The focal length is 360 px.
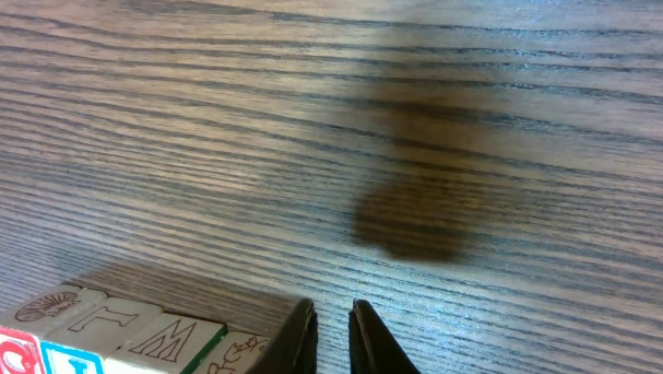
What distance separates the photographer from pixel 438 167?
0.334 ft

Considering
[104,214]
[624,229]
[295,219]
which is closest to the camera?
[624,229]

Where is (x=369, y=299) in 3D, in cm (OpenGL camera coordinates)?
(1.3, -3.8, -11.9)

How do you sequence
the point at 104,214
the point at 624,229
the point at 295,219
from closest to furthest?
the point at 624,229
the point at 295,219
the point at 104,214

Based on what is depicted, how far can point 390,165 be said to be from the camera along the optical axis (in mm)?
106

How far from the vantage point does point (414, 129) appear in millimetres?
101

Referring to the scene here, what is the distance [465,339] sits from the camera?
0.369 feet

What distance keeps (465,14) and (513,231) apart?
60mm

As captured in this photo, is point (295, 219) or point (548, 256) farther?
point (295, 219)

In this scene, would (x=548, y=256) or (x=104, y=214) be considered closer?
(x=548, y=256)

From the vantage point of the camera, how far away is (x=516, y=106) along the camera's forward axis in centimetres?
9.2

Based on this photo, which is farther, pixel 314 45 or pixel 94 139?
pixel 94 139

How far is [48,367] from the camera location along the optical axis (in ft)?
0.43

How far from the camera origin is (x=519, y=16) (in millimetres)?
87

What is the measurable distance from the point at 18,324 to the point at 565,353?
7.59 inches

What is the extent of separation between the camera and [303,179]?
0.12 metres

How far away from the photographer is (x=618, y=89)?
0.09 meters

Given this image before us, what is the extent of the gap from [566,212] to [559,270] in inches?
0.68

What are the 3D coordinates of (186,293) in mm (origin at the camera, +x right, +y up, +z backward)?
(-59, -43, -142)

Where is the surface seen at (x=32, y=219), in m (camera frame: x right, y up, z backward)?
(-0.135, -0.015, -0.159)

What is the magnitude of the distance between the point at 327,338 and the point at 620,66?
0.12 metres

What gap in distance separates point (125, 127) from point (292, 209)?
0.232 ft

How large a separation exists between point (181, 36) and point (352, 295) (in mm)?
102
